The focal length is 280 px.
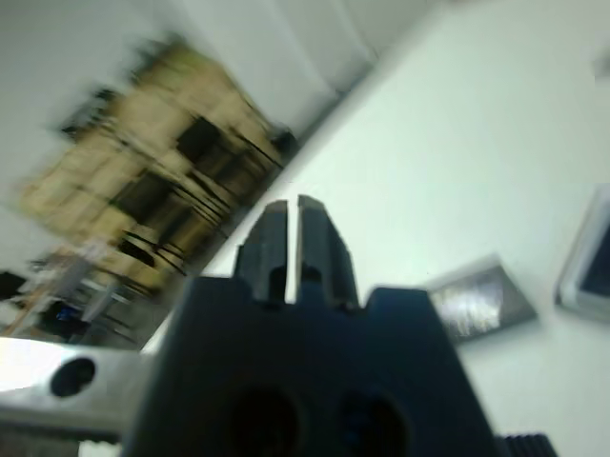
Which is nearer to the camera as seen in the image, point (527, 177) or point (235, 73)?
point (527, 177)

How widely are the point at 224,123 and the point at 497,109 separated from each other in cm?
265.6

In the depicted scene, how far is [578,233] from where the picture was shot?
0.23m

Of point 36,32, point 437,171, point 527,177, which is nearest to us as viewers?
point 527,177

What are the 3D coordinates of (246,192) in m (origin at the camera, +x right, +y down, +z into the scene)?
(-0.408, -0.363, 2.744)

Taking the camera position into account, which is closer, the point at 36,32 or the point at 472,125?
the point at 472,125

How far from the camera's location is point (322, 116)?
115.11 inches

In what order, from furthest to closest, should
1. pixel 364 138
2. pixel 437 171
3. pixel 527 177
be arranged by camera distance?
1. pixel 364 138
2. pixel 437 171
3. pixel 527 177

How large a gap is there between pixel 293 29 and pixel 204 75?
3.008 feet

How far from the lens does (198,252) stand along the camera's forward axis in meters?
2.71

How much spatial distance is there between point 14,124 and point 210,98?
5.762 ft

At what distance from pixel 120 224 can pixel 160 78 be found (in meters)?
1.36

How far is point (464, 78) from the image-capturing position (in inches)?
19.78

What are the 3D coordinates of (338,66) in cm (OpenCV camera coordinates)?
(50.5, -163.7, 280.6)

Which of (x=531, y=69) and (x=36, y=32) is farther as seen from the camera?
(x=36, y=32)

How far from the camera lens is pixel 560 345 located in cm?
19.6

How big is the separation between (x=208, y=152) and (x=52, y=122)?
1481 mm

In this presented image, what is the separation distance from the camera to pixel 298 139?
2908 millimetres

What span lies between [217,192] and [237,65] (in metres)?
1.16

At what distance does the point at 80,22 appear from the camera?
8.037ft

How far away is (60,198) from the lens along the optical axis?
239.0 cm

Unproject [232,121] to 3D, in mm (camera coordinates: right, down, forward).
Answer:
(-550, -1064, 2754)

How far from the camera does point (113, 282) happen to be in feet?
8.59
